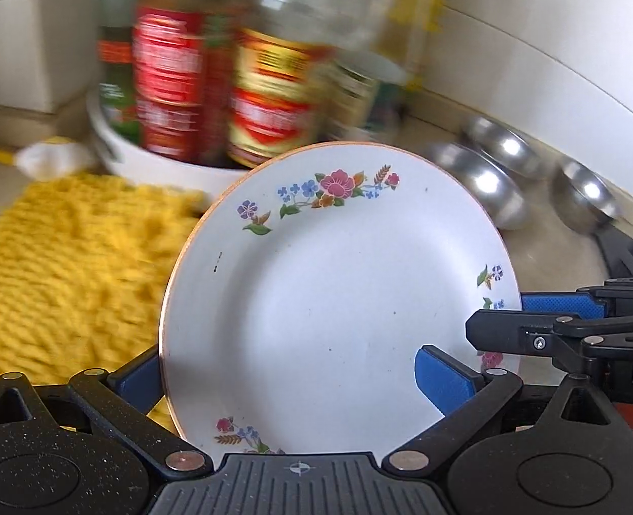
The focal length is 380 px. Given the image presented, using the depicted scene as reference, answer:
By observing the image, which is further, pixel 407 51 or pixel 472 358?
pixel 407 51

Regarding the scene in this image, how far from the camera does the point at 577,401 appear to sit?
79 millimetres

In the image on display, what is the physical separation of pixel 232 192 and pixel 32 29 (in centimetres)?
28.3

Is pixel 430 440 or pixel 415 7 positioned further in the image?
pixel 415 7

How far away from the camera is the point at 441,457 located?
61 millimetres

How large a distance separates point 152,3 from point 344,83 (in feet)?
0.50

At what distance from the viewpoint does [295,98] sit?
0.22 m

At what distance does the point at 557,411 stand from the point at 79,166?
1.090 feet

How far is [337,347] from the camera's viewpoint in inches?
6.12

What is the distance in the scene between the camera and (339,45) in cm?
21.2

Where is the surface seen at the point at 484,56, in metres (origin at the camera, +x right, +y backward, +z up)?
(0.221, -0.410, 0.261)

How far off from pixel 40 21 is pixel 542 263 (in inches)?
21.41

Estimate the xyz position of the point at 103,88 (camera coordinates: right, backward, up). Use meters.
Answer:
(-0.168, -0.246, 0.136)

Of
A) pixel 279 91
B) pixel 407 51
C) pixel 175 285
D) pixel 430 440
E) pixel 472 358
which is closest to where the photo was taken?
pixel 430 440

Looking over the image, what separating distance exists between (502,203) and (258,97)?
25.1 cm

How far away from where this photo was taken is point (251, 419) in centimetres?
13.7

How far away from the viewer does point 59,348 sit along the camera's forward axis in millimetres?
181

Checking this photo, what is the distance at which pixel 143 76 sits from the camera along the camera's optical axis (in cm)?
20.0

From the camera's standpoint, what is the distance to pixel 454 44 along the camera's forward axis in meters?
0.41

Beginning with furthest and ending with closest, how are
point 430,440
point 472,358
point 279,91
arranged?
point 279,91
point 472,358
point 430,440

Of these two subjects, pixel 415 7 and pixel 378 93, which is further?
pixel 378 93

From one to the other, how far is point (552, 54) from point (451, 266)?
42.1 centimetres

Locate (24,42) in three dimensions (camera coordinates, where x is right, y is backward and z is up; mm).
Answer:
(-259, -222, 195)
